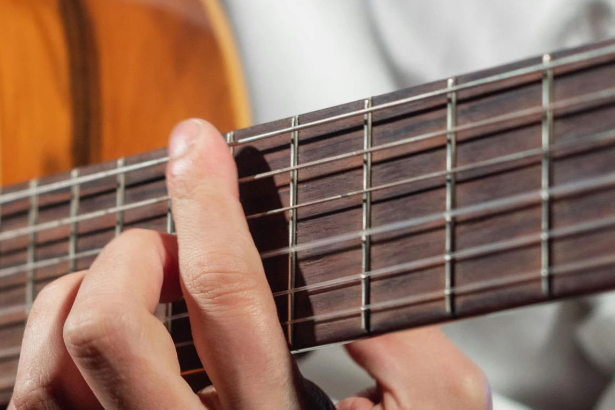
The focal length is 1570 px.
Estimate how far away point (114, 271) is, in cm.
36.2
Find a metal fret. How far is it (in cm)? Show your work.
Pixel: (451, 195)
Edges: (449, 313), (451, 79)
Apparent size = √((451 - 449)² + (313 - 79)²) = 234 px
Physical size ≈ 5.2 cm
Distance = focal length × physical size / apparent size = 1570 × 5.2 / 234 = 34.9 cm
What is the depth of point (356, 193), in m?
0.360
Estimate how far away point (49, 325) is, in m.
0.375
